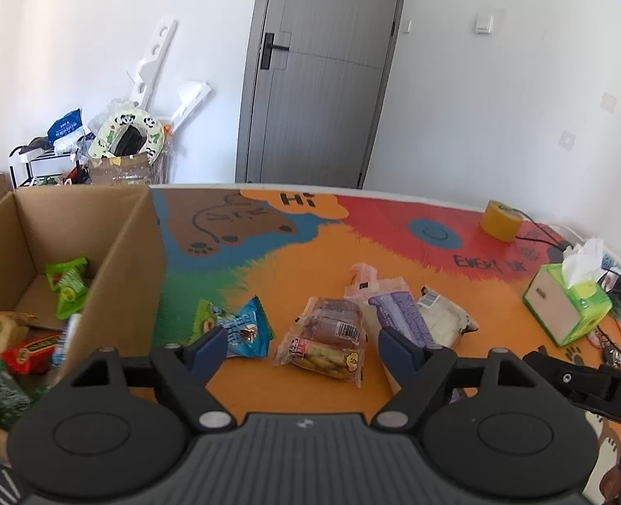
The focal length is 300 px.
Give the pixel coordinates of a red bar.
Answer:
(29, 351)

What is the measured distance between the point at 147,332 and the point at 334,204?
0.344 metres

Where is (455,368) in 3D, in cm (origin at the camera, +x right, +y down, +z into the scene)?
(4.8, 3.8, 8.7)

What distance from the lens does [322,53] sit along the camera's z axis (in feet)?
4.955

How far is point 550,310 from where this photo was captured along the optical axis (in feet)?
0.937

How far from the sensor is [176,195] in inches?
16.37

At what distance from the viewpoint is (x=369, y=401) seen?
0.200m

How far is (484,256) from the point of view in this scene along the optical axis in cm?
41.7

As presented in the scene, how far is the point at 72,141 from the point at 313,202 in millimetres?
1777

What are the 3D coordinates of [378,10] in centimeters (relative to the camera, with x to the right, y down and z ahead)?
(42.3, -148.5, 137.8)

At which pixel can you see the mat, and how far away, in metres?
(500,314), 0.307 metres

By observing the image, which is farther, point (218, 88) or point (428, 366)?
point (218, 88)

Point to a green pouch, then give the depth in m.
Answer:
[67,284], 0.185 m

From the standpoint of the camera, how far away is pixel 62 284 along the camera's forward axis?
0.603 feet

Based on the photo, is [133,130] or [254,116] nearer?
[133,130]

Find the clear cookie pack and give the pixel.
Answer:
(326, 339)

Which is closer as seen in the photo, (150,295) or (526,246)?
(150,295)

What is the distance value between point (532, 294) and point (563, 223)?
22.51 inches

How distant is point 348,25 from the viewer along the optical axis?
1422 mm

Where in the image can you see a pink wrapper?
[362, 278]

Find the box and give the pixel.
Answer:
(120, 280)

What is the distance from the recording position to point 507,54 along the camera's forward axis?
2.448ft

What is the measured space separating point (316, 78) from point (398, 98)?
49.8cm
